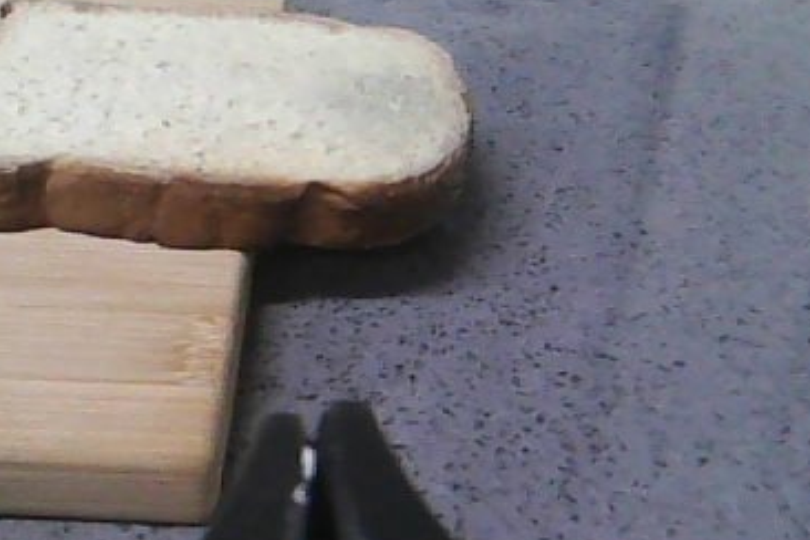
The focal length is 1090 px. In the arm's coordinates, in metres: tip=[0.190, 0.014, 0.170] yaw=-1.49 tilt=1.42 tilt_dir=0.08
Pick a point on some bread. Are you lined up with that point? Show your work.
Bread: pixel (171, 129)
Where the gripper would land if it went straight down: below the image
Gap right in the image ≈ -0.036 m
Gap up in the image ≈ 0.149 m
Image right, in the arm's axes = (cos(yaw), sin(yaw)) = (cos(-1.49), sin(-1.49)) = (0.081, -0.997)
Image up, in the arm's axes = (-sin(yaw), cos(yaw)) = (0.997, 0.081)
Move = gap right × image right + gap up × image up = -0.036 × (0.081, -0.997) + 0.149 × (0.997, 0.081) = (0.146, 0.048) m
Goal = tip + move = (0.190, 0.014) + (0.146, 0.048) = (0.336, 0.062) m
Distance to move = √(0.146² + 0.048²) = 0.154 m
Lined up (within 0.02 m)? 0.154 ≥ 0.02, so no
